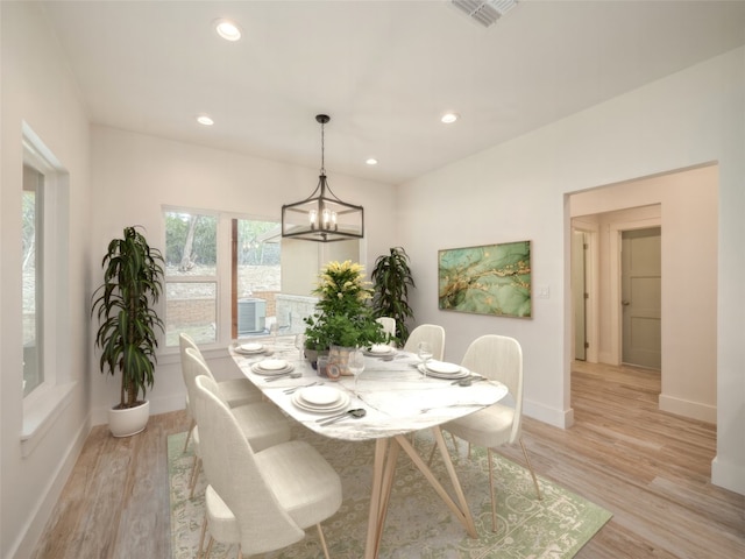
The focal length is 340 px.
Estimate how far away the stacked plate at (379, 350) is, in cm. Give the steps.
Opposite edges: (363, 351), (395, 349)
Physical span: about 24.5 cm
Span in the image = sqrt((395 - 363)^2 + (351 - 349)^2) = 32 px
Depth = focal length * physical span / span in the image = 340 * 24.5 / 32 = 260.3 cm
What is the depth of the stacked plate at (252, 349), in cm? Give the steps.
Opposite edges: (234, 349), (266, 349)
Physical span: about 24.5 cm
Span in the image = 266 - 234 = 32 px
Depth = focal length * physical span / span in the image = 340 * 24.5 / 32 = 260.3 cm
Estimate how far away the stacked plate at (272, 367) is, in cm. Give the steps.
Opposite edges: (250, 366), (293, 369)
Physical span: about 26.5 cm
Span in the image = sqrt((293 - 250)^2 + (369 - 366)^2) = 43 px
Depth = focal length * physical span / span in the image = 340 * 26.5 / 43 = 209.5 cm
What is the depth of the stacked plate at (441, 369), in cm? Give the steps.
Opposite edges: (420, 366), (467, 375)
Physical span: about 28.7 cm
Span in the image = sqrt((467 - 420)^2 + (375 - 366)^2) = 48 px
Depth = focal length * physical span / span in the image = 340 * 28.7 / 48 = 203.3 cm
